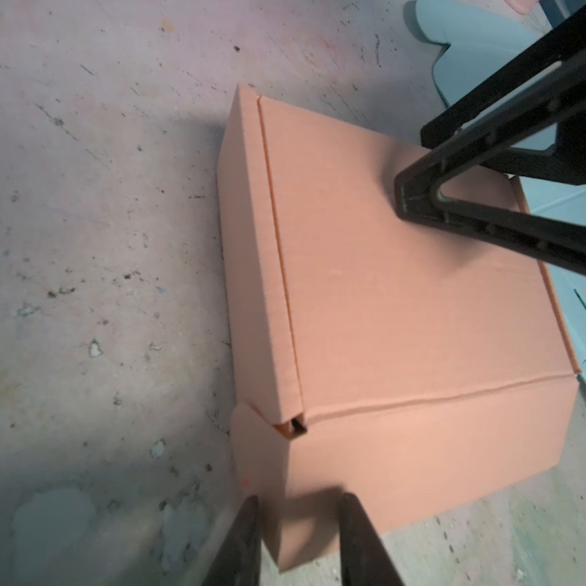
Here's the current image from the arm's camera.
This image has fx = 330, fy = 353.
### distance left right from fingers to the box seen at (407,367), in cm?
Right by 3.6 cm

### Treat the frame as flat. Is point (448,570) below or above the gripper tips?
Below

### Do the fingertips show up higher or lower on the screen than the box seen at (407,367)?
Lower

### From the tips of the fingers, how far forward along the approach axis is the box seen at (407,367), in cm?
2.6 cm

